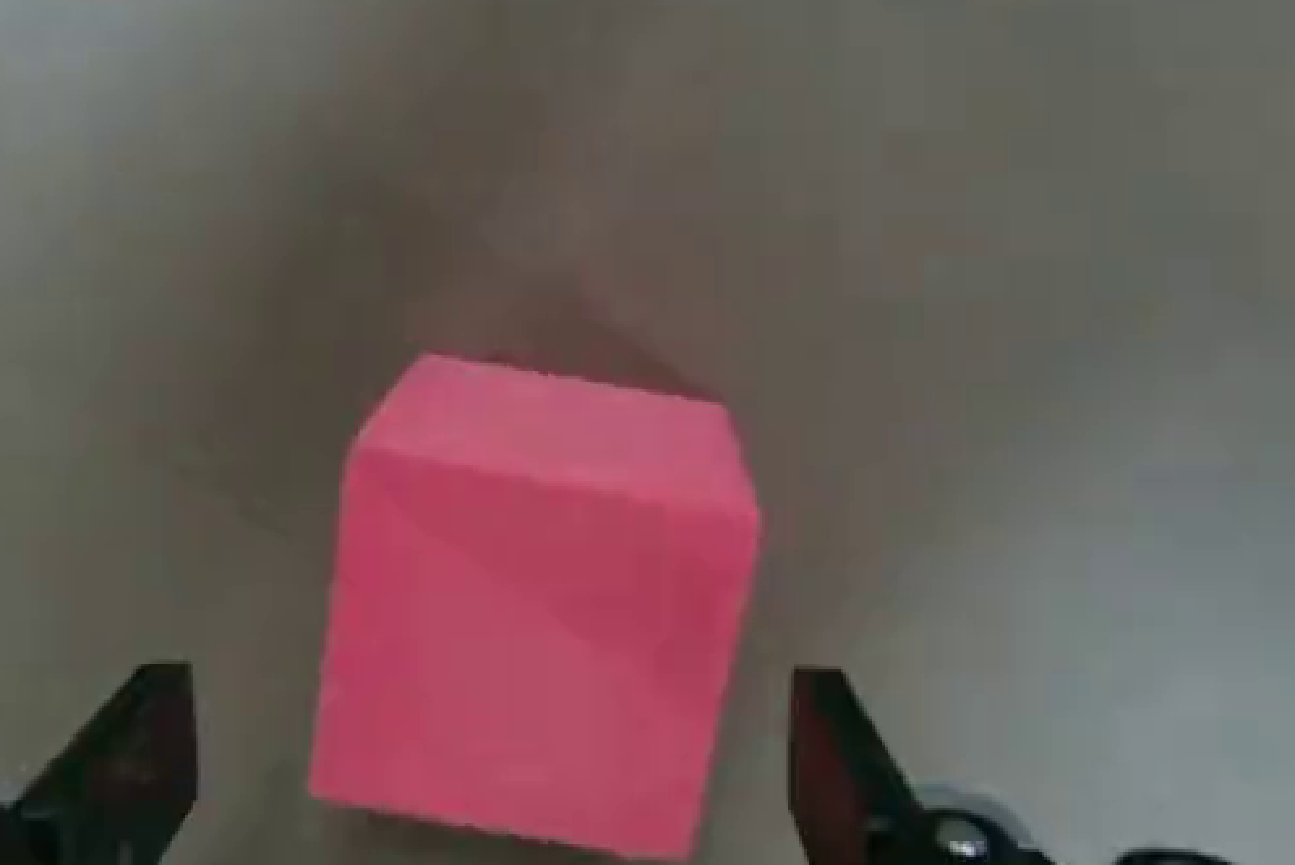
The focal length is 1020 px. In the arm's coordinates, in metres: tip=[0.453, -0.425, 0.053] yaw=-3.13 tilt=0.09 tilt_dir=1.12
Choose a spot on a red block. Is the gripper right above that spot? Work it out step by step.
Red block: at (552, 534)
Going straight down, the gripper lands at: (499, 682)
Error right in the image ≈ 0.009 m
Error up in the image ≈ 0.032 m
Image right, in the arm's axes = (cos(yaw), sin(yaw)) = (cos(-3.13), sin(-3.13)) = (-1.000, -0.012)
Image up, in the arm's axes = (-sin(yaw), cos(yaw)) = (0.012, -1.000)
Move = error right × image right + error up × image up = 0.009 × (-1.000, -0.012) + 0.032 × (0.012, -1.000) = (-0.009, -0.032) m
New position = tip + move = (0.453, -0.425) + (-0.009, -0.032) = (0.444, -0.457) m
Distance to move = √((-0.009)² + (-0.032)²) = 0.033 m
Lined up (within 0.02 m)? 0.033 ≥ 0.02, so no
